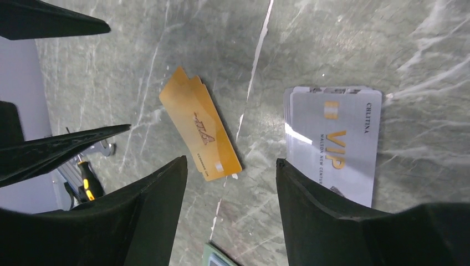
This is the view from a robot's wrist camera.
the orange-gold credit card at (185, 97) is the destination; in depth from the camera, the silvery-white card at (335, 118) goes farther
With respect to the fingertips, the orange-gold credit card at (185, 97) shows up on the left side of the frame.
Left/right direction to push the silvery-white card at (335, 118) to the orange-gold credit card at (185, 97): left.
